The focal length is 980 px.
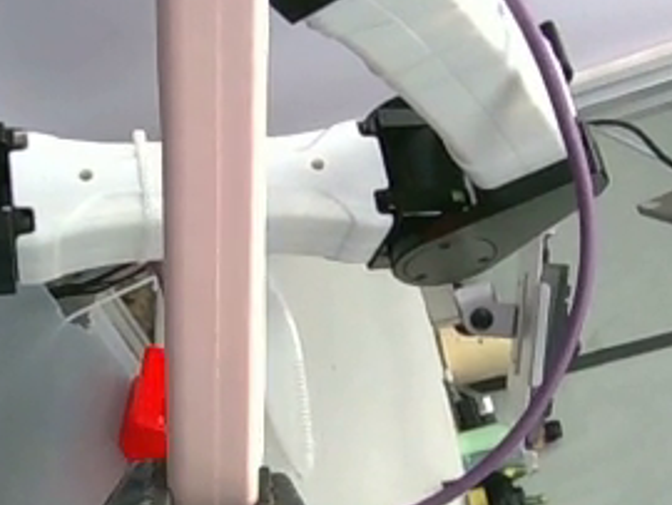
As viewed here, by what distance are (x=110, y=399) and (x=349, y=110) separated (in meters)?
0.342

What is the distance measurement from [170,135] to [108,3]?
0.662m

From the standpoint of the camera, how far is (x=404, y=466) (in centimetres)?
259.4

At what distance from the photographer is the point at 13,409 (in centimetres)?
70.9

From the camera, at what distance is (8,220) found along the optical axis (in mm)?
452

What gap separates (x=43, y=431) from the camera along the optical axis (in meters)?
0.743

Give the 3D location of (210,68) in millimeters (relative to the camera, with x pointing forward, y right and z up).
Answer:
(111, -14, 20)

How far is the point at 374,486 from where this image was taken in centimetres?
256.4

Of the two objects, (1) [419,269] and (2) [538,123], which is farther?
(1) [419,269]

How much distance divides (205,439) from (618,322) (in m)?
3.168

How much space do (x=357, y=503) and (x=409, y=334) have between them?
1.781 feet

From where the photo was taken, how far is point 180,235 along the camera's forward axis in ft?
0.376

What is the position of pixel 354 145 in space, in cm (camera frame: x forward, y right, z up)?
(52.5, 0.8, 5.5)

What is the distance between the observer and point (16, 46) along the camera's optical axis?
0.750m

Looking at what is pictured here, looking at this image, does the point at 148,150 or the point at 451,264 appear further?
the point at 451,264

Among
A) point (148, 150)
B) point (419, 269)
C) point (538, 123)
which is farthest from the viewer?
point (419, 269)

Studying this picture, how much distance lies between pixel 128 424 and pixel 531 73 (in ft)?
1.875

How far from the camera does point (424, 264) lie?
0.533 metres

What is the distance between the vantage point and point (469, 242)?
519mm

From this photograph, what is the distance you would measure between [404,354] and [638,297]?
0.861 metres

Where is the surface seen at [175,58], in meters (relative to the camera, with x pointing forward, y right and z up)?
(0.110, -0.018, 0.021)

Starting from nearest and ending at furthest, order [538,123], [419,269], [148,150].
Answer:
[538,123] → [148,150] → [419,269]
